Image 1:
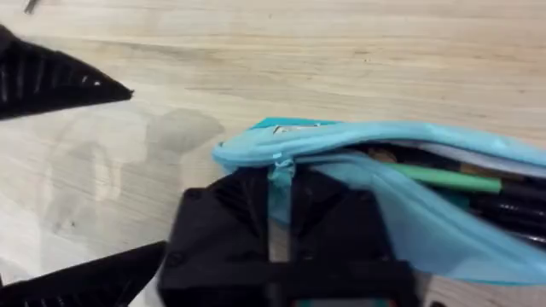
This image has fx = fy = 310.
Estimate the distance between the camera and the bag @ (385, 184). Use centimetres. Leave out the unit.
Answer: 18.2
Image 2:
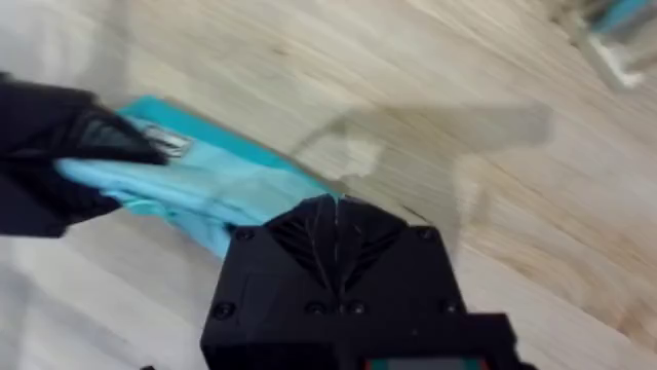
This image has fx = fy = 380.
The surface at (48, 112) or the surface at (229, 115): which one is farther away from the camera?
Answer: surface at (229, 115)
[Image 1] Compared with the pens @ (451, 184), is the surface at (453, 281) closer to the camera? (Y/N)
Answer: N.
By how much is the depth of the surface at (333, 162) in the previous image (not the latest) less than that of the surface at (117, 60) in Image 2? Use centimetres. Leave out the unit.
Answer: 12.6
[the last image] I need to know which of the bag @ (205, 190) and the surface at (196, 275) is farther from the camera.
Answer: surface at (196, 275)
